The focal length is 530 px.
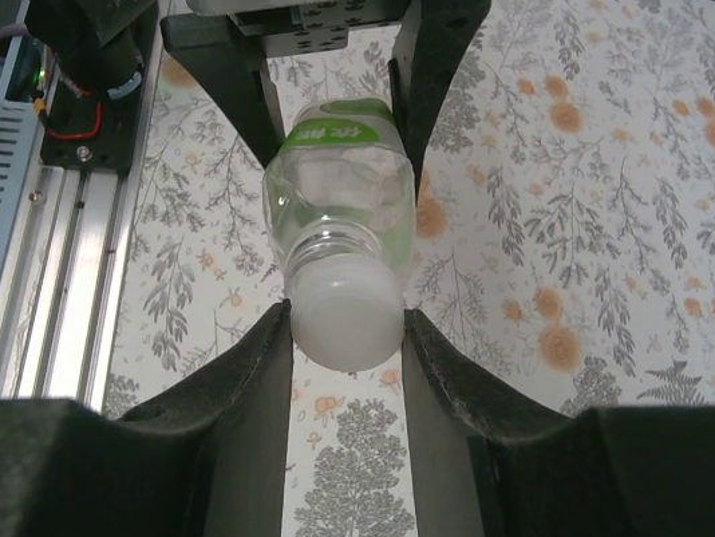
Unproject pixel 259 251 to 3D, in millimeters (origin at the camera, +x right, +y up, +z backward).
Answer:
(-84, 15, -451)

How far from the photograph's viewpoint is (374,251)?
16.1 cm

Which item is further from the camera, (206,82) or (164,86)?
(164,86)

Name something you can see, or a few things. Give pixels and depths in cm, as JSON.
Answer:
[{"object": "white cap", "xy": [343, 311], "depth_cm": 14.2}]

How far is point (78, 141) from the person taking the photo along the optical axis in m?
0.438

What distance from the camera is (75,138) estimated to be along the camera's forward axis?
1.431ft

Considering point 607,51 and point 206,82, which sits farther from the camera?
point 607,51

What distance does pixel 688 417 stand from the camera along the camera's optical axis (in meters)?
0.035

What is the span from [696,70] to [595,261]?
33.6 cm

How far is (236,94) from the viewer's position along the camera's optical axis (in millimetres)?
191

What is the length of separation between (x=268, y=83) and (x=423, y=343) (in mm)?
142

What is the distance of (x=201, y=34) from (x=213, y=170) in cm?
31.9

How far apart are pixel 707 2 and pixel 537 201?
454 millimetres

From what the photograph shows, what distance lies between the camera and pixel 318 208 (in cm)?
17.9

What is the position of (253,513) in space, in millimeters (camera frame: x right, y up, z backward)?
(-17, -40, -87)

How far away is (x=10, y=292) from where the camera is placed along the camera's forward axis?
0.399 metres

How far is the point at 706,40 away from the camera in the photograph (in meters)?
0.674

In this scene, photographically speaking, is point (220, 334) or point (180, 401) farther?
point (220, 334)
